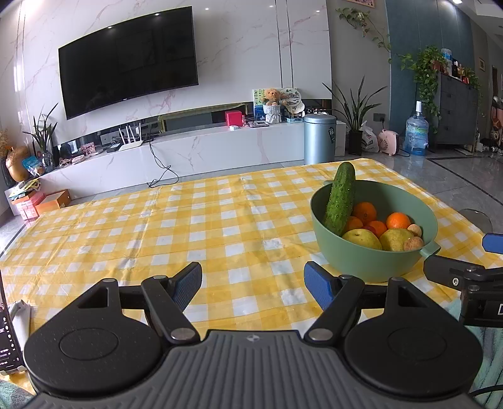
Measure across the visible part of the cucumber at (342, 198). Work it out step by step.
True size: about 3.9 cm
Edge pixels: (328, 195), (354, 201)
Apparent size = sqrt((354 - 328)^2 + (201 - 195)^2) = 27 px
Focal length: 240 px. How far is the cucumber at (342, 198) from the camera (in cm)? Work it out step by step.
Distance = focal length * true size / apparent size = 240 * 3.9 / 27 = 34.7 cm
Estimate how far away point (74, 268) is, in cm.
34.0
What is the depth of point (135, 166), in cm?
166.4
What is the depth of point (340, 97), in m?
1.952
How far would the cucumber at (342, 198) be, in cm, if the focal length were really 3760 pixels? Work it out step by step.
Distance = focal length * true size / apparent size = 3760 * 3.9 / 27 = 543.1 cm
